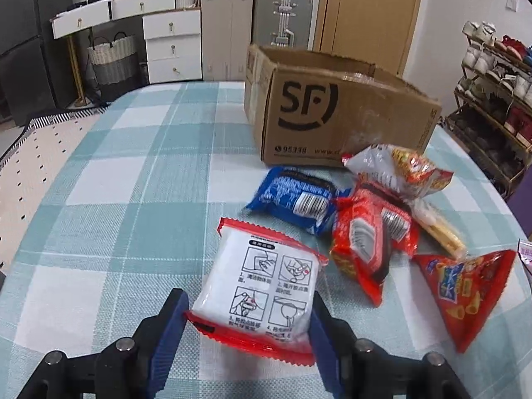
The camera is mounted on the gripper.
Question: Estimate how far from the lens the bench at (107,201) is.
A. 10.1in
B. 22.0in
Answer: A

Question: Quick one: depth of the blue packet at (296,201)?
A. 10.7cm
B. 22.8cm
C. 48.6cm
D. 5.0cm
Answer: B

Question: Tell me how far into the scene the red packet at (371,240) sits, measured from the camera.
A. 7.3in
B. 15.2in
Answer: A

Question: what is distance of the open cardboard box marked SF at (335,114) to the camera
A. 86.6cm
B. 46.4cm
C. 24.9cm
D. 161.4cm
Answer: C

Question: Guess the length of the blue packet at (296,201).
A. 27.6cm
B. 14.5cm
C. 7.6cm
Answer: C

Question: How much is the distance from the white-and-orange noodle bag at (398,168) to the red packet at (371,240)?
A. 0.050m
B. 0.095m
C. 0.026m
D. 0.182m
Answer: B

